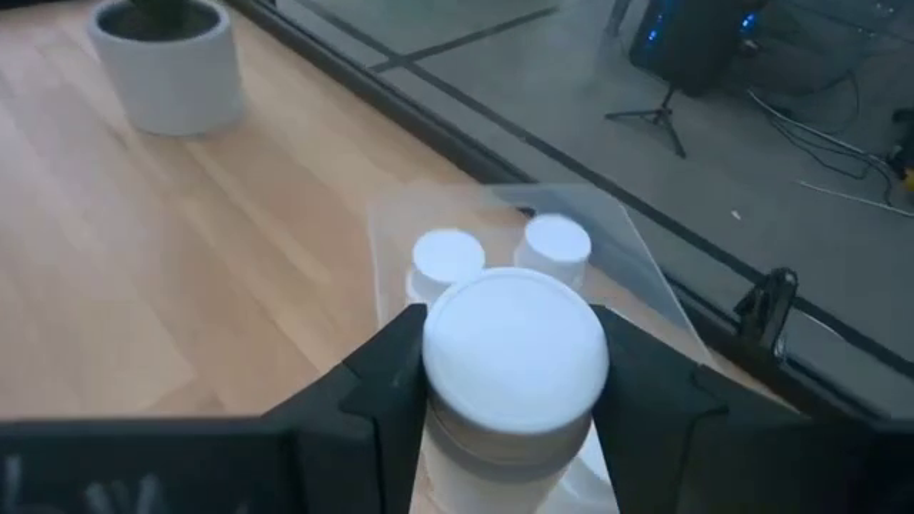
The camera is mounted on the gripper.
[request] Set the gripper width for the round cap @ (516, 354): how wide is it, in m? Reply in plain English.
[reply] The physical width of the round cap @ (516, 354) comes out to 0.034 metres.
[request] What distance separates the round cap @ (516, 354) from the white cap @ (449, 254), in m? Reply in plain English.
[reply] The distance separating the round cap @ (516, 354) and the white cap @ (449, 254) is roughly 0.141 metres.
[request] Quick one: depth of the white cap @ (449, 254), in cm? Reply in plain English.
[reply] The depth of the white cap @ (449, 254) is 22.5 centimetres.
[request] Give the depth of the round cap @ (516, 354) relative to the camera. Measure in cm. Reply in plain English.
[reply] The round cap @ (516, 354) has a depth from the camera of 8.6 centimetres.
